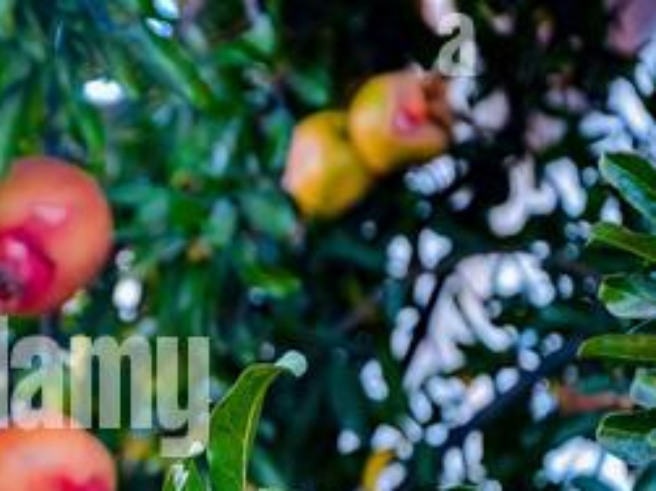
From this photo, how wide is the unripe green pomegranate seen at column 325, row 168?
A. 0.06 meters B. 0.10 meters C. 0.03 meters
-> A
How much distance separates the camera from the unripe green pomegranate seen at column 325, row 168?
A. 1.66 meters B. 0.92 meters
-> A
